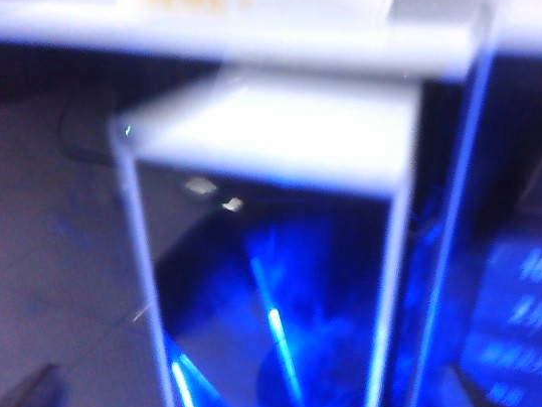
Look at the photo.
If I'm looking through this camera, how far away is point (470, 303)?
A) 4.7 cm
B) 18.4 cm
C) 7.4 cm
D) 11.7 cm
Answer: D) 11.7 cm
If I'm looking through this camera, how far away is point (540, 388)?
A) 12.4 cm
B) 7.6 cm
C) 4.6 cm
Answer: A) 12.4 cm
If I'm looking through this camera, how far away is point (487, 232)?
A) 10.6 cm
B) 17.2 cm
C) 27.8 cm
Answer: A) 10.6 cm
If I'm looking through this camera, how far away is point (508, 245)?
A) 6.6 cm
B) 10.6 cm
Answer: B) 10.6 cm
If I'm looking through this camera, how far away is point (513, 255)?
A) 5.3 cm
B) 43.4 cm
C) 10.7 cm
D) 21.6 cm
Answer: C) 10.7 cm
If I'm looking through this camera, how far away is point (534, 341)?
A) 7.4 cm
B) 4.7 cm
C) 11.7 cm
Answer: C) 11.7 cm
